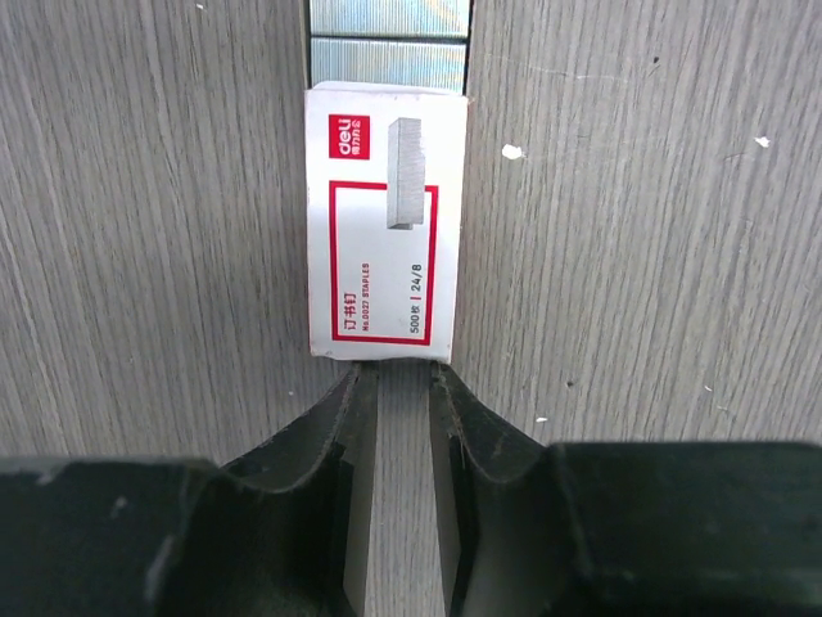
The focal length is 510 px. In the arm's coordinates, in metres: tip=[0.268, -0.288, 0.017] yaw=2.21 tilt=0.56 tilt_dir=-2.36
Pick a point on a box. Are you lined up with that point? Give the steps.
Box: at (383, 144)
Spot straight below the gripper: (401, 368)
Gap right in the picture ≈ -0.002 m
Gap up in the picture ≈ 0.064 m
Picture right, in the arm's axes = (cos(yaw), sin(yaw)) = (cos(2.21), sin(2.21)) = (-0.597, 0.803)
Picture up, in the arm's axes = (-sin(yaw), cos(yaw)) = (-0.803, -0.597)
Move = gap right × picture right + gap up × picture up = -0.002 × (-0.597, 0.803) + 0.064 × (-0.803, -0.597) = (-0.050, -0.040) m
New position = tip + move = (0.268, -0.288) + (-0.050, -0.040) = (0.218, -0.328) m
Distance to move = √((-0.050)² + (-0.040)²) = 0.064 m
Lined up (within 0.02 m)? 0.064 ≥ 0.02, so no
